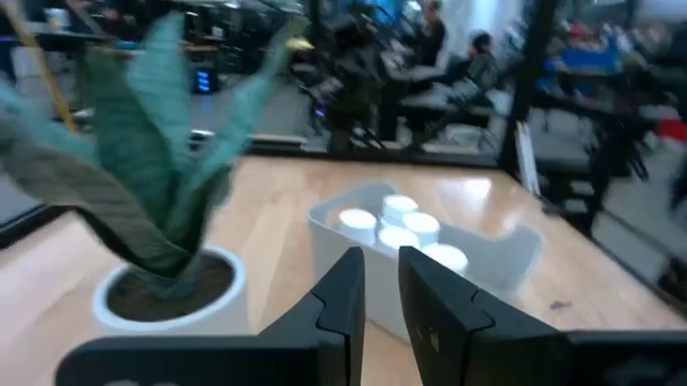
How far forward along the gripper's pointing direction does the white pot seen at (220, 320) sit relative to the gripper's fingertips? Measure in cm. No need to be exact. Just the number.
9
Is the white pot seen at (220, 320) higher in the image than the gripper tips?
no
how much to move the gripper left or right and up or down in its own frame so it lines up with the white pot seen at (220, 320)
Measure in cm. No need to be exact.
9 to the left, 10 down
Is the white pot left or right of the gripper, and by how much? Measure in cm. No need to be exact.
9 to the left
